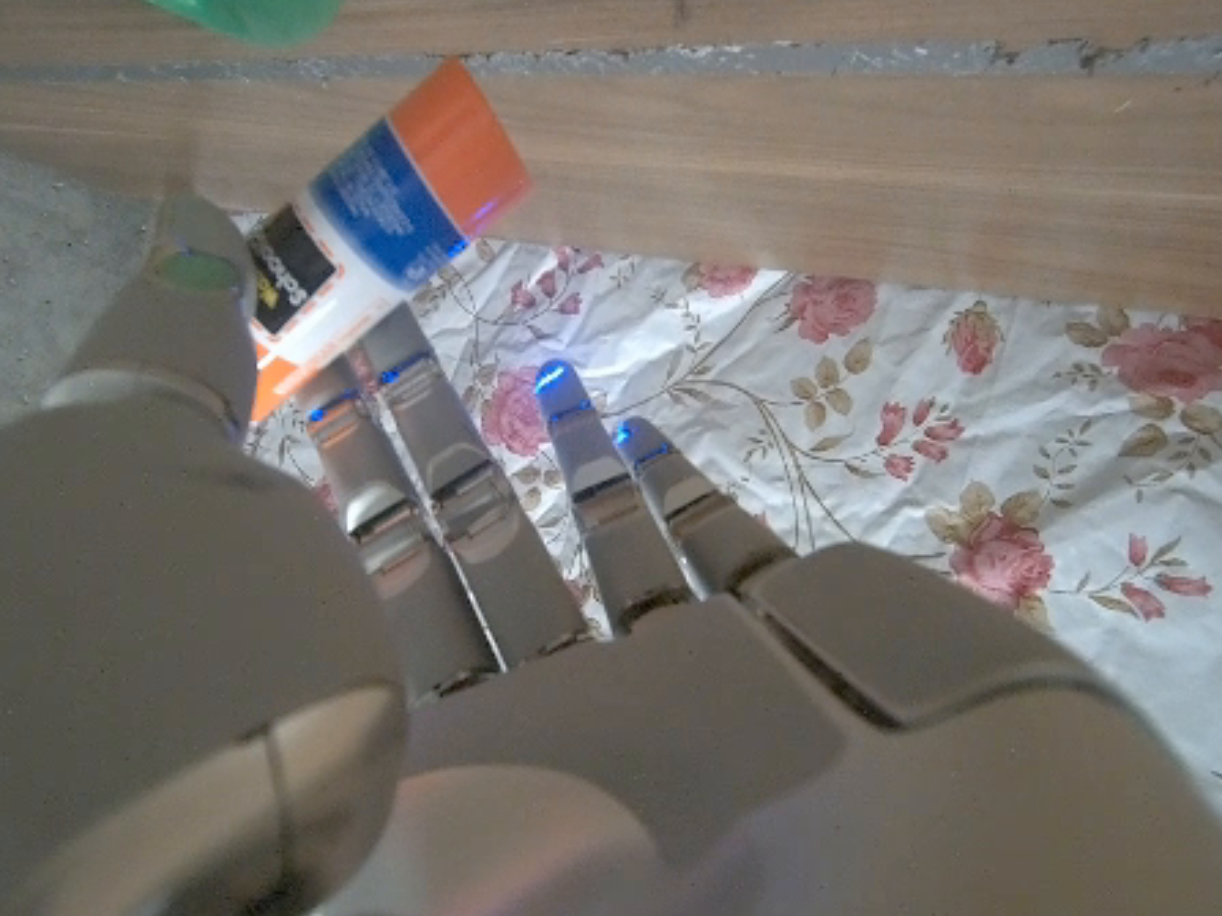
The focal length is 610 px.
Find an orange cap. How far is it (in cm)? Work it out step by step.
Location: (452, 132)
Edge pixels: (423, 173), (498, 123)
Size in pixels = sqrt((498 - 423)^2 + (173 - 123)^2) = 90 px
Physical size ≈ 1.6 cm
Distance = focal length * physical size / size in pixels = 610 * 1.6 / 90 = 10.8 cm
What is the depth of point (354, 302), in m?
0.117
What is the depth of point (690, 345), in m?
0.522
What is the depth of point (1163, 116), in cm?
22.7
